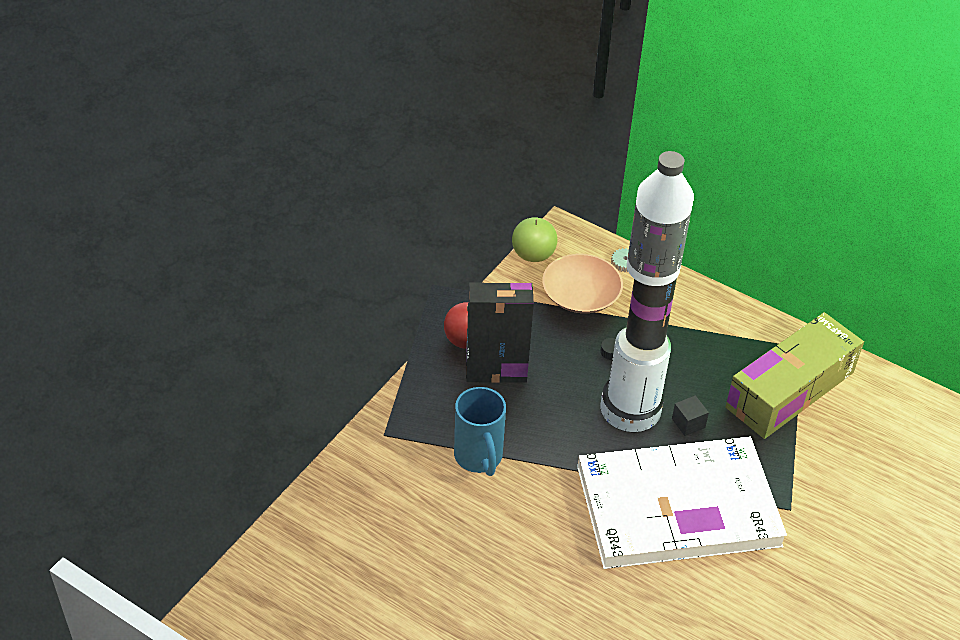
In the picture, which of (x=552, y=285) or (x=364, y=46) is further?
(x=364, y=46)

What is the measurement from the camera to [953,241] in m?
2.243

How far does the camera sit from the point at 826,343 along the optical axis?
2.016m

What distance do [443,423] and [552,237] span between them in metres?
0.365

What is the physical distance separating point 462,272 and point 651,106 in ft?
2.527

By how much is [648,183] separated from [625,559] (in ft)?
1.580

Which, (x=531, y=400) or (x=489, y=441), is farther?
(x=531, y=400)

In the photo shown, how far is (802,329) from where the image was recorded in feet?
6.668

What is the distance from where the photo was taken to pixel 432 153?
10.941 feet

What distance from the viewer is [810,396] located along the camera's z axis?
2.005m

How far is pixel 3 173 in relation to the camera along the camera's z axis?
10.628 ft

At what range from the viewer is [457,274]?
3.069 metres

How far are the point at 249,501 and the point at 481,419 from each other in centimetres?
84.8

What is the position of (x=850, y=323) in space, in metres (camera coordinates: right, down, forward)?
(0.637, 0.006, 2.471)

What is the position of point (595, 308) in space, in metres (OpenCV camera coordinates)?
(0.171, -0.017, 2.133)

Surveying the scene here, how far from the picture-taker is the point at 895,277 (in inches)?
92.63

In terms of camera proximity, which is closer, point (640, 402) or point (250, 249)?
point (640, 402)
